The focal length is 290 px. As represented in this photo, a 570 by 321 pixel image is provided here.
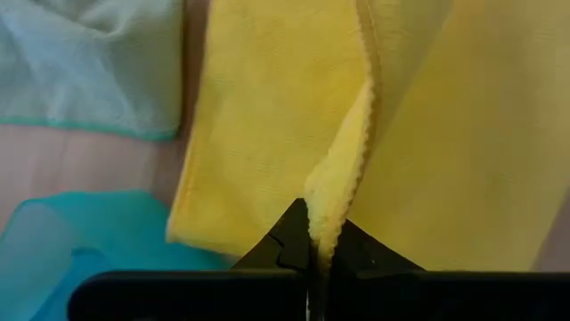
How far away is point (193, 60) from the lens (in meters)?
0.179

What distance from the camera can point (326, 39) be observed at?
0.516ft

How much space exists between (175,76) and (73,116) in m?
0.087

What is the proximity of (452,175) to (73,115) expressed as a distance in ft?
0.803

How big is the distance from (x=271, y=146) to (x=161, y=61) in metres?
0.081

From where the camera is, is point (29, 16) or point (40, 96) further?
point (40, 96)

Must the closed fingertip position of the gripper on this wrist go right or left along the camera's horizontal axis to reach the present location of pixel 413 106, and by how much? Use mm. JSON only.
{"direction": "right", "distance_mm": 58}

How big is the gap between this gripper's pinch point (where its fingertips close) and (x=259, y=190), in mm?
67

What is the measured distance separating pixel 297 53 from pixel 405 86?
0.062m

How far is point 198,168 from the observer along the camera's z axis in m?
0.180

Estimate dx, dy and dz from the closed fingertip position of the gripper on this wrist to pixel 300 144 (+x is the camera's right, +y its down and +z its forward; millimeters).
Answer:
(-2, -29, 55)

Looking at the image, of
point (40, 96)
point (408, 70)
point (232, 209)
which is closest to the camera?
point (408, 70)

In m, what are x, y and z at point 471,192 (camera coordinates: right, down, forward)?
(0.098, 0.016, 0.152)

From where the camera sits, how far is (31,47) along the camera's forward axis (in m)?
0.184

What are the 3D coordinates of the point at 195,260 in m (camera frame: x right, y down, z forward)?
(-0.056, 0.060, 0.177)

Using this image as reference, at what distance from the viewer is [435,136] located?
6.01 inches

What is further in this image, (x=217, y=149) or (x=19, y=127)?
(x=19, y=127)

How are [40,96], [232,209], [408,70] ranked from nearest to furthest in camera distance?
[408,70], [232,209], [40,96]

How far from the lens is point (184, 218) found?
18.0cm

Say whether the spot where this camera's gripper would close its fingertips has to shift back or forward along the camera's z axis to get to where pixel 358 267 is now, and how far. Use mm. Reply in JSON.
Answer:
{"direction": "back", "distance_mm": 50}

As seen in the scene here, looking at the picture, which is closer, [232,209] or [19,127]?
[232,209]

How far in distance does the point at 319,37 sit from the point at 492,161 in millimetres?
113

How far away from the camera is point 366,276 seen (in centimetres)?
5.4

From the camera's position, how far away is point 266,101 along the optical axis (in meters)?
0.167

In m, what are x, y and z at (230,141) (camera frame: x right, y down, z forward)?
(-0.034, -0.013, 0.174)

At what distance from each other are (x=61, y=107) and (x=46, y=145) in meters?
0.035

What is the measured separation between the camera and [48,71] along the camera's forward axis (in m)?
0.188
